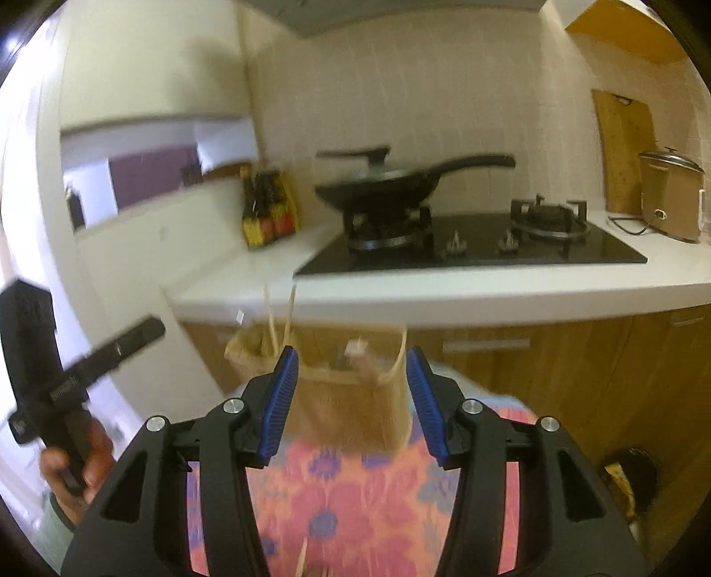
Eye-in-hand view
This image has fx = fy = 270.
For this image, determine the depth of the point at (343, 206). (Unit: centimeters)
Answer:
approximately 58.6 cm
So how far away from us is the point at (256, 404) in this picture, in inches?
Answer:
approximately 3.2 in
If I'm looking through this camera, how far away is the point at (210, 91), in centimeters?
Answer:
approximately 64.2 cm
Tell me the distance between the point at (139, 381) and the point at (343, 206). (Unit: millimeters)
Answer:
approximately 637 mm
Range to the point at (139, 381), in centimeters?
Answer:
approximately 46.7 cm
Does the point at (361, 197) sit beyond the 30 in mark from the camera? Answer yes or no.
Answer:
no
